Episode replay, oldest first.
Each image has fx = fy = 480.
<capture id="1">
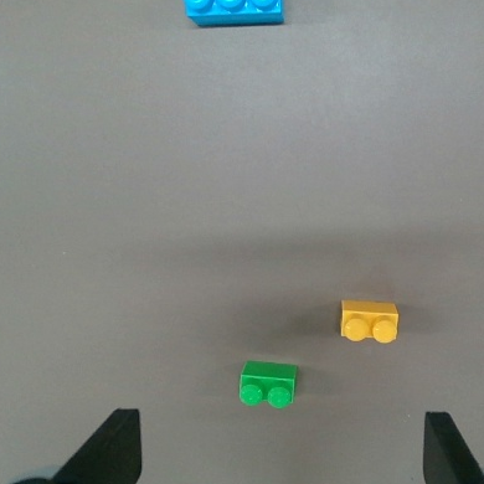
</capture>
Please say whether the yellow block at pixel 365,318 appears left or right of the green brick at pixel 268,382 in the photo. right
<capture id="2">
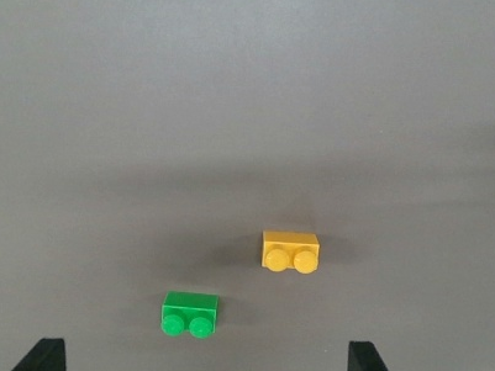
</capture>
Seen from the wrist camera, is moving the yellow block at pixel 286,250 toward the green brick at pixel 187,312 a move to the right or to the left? left
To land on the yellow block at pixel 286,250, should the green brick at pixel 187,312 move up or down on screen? up
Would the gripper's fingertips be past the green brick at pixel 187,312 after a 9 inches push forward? no
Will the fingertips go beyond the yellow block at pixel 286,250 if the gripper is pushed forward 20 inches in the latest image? yes
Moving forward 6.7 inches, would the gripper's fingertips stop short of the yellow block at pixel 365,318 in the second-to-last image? yes
